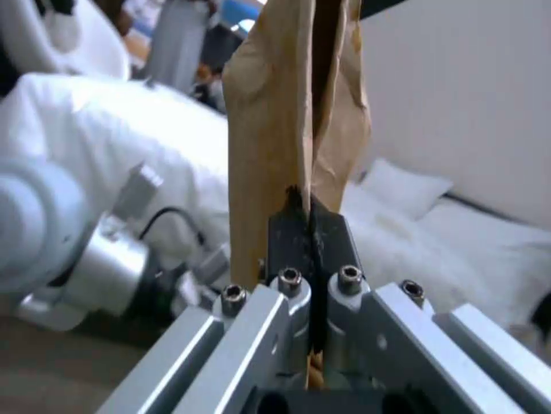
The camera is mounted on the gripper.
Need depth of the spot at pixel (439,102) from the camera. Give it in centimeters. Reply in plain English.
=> From the lens, the spot at pixel (439,102) is about 212.4 centimeters away.
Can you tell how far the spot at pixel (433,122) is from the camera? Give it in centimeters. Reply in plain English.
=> The spot at pixel (433,122) lies at roughly 215.7 centimeters from the camera.
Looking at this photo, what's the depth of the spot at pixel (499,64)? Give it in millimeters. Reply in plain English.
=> From where the picture was taken, the spot at pixel (499,64) is about 1747 millimeters away.
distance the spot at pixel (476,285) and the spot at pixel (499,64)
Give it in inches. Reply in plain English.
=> Straight-line distance, the spot at pixel (476,285) to the spot at pixel (499,64): 53.0 inches.
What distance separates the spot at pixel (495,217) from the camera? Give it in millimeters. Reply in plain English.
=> Looking through the camera, the spot at pixel (495,217) is about 1559 millimeters away.
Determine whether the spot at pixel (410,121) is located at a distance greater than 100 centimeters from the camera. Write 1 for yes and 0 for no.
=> 1
